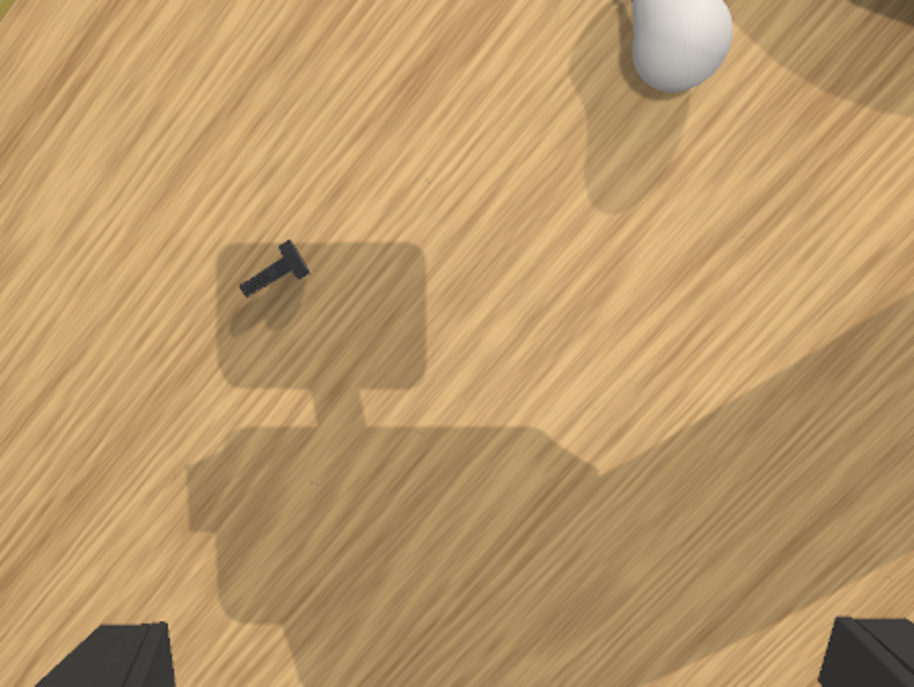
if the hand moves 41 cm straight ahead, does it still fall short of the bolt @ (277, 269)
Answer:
Nope.
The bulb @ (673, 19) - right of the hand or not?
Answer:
Yep.
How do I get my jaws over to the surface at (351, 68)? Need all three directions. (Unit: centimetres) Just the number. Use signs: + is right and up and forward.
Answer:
[-2.1, +8.9, +21.6]
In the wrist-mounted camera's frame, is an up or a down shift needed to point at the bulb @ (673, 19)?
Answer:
up
